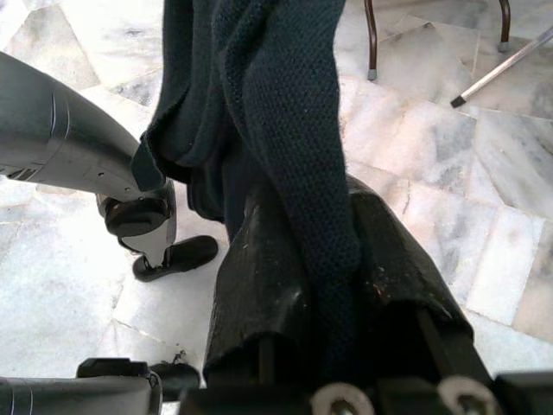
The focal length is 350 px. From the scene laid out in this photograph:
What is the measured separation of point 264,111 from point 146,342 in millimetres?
739

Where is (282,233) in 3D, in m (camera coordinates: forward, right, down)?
(0.062, 0.001, 0.005)

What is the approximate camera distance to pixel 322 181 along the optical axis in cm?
5.8

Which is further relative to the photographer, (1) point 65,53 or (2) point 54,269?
(1) point 65,53

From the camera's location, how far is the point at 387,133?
911 millimetres

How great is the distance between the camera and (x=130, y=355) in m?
0.68

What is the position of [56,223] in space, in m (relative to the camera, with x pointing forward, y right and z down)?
(0.773, -0.495, 0.043)

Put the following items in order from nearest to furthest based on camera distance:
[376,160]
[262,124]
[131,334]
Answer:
[262,124] < [131,334] < [376,160]

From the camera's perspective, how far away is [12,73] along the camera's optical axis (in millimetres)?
250

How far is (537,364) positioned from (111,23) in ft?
4.51

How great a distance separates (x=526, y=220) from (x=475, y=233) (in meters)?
0.14

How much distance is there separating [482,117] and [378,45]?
354 mm

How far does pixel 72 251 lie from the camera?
2.469ft

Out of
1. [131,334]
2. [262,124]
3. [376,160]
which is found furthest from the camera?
[376,160]

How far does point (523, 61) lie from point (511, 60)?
0.23m

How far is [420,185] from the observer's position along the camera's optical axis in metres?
0.86

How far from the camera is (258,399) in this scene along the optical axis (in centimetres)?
5.7

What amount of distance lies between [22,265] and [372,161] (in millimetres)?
839

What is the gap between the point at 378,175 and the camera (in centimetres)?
87.1

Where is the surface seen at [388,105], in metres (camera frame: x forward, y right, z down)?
(0.940, 0.303, -0.270)

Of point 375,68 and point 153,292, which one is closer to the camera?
point 153,292

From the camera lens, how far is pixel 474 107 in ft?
3.11

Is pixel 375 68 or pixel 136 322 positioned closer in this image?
pixel 136 322
